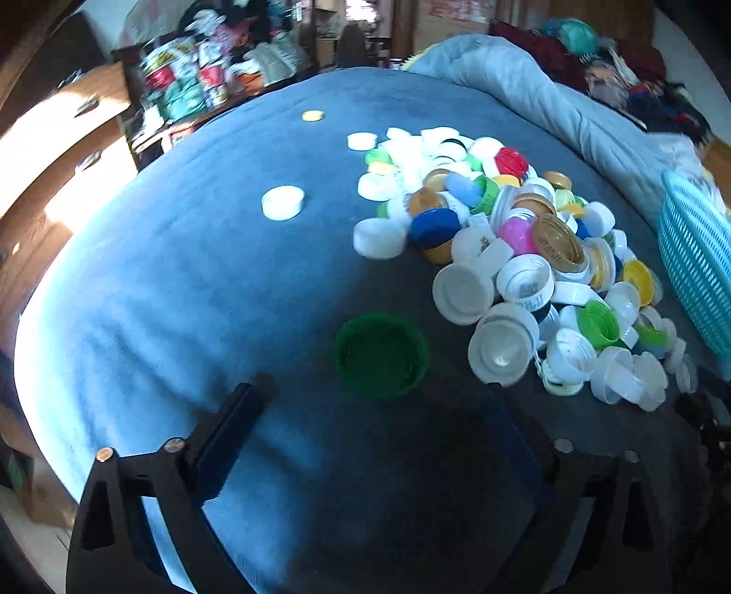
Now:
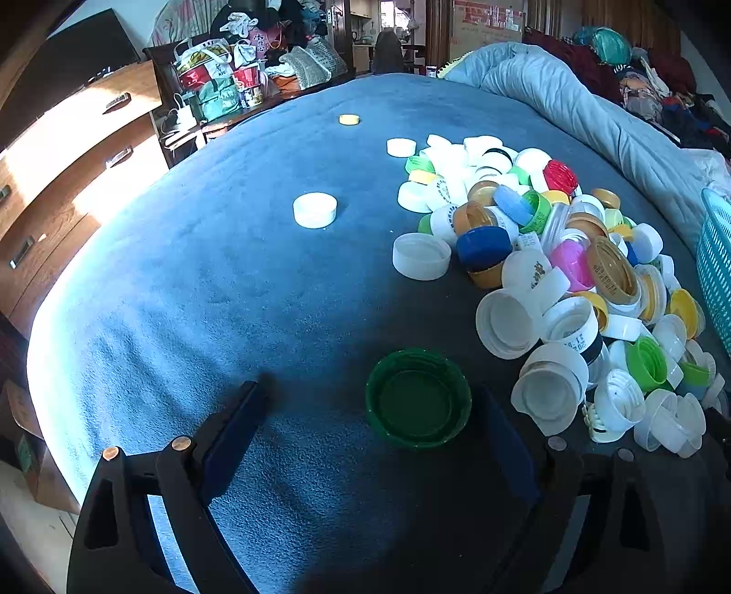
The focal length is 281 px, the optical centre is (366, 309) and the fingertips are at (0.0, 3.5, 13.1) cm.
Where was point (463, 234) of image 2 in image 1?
[415, 216]
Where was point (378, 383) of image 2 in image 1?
[344, 344]
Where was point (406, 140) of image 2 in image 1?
[367, 134]
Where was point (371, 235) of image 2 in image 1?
[334, 222]
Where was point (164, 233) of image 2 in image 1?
[143, 232]
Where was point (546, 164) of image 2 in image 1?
[498, 151]
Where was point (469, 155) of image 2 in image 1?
[426, 146]
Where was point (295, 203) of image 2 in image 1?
[264, 198]
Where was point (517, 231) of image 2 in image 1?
[467, 212]
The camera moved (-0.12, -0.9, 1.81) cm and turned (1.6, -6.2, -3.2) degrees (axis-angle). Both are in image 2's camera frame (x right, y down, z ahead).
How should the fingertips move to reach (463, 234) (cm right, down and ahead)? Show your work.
Match in image 1: (415, 216)
Lens distortion: too large to triangulate
Depth by eye ≈ 14.4 cm
Right of the camera ≈ 5.3 cm
Down from the camera ≈ -4.1 cm
Offset = (right, down, depth) - fingertips = (5.3, -4.1, 14.4) - (0.0, 3.5, 13.1) = (5.3, -7.6, 1.3) cm
Would the fingertips close on that exact spot? no
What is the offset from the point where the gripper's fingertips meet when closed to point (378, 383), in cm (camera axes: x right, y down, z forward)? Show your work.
Match in image 1: (344, 344)
Lens distortion: small
Without the rotation = (344, 344) rotated by (-1.6, 6.2, 3.2) degrees = (372, 351)
Parallax in y = 351 - 383 = -32 px
Pixels from centre = 351 - 309 = 42 px
Depth = (focal length · move down - pixels from centre · move ahead) / parallax = (281 · (-0.9) - 42 · 1.81) / (-32) = (-252.9 - 76.02) / (-32) = -328.92 / (-32) = 10.3 cm
Right of the camera = (x - centre x) · depth / focal length = (378 - 366) · 10.3 / 281 = 0.4 cm
Down from the camera = (y - centre y) · depth / focal length = (383 - 309) · 10.3 / 281 = 2.7 cm
Offset = (right, down, depth) - fingertips = (0.4, 2.7, 10.3) - (0.0, 3.5, 13.1) = (0.4, -0.8, -2.8) cm
Would the fingertips close on that exact spot? maybe
